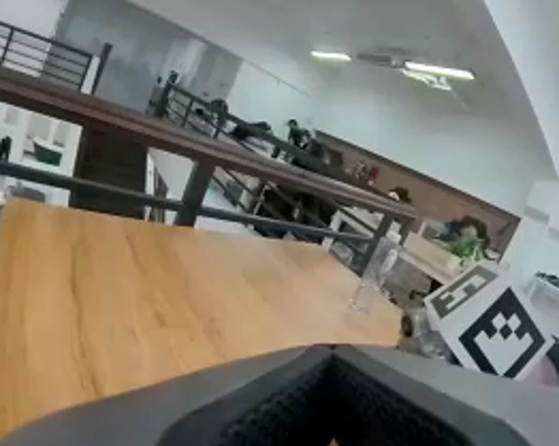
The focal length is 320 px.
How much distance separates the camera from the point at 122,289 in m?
0.553

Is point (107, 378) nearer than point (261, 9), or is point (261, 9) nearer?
point (107, 378)

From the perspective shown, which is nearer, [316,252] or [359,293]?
[359,293]

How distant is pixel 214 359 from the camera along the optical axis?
0.498m

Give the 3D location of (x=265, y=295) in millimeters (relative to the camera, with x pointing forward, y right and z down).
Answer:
(744, -33, 167)

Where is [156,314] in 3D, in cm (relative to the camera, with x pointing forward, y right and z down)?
(53.6, -20.7, 15.4)

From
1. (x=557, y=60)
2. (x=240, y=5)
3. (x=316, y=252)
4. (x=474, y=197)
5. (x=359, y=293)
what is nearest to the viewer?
(x=359, y=293)

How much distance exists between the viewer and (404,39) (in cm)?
430.9

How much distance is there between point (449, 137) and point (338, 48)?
2663 millimetres

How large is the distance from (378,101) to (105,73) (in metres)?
4.953

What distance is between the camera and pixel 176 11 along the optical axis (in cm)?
481.7

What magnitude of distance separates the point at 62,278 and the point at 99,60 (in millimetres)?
5576

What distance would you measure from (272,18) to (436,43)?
325.9cm

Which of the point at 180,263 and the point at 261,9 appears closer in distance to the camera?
the point at 180,263

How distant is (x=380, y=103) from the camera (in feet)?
18.448

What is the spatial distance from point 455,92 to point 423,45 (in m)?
0.987

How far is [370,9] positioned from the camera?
12.885 ft

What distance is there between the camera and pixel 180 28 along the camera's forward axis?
16.944ft

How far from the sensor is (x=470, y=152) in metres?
4.500

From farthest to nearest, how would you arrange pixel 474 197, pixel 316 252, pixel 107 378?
pixel 474 197 → pixel 316 252 → pixel 107 378

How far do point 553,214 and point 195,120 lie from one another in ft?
18.105

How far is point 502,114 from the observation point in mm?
4117

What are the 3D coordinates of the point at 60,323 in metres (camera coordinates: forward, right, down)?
(0.422, -0.310, 0.144)
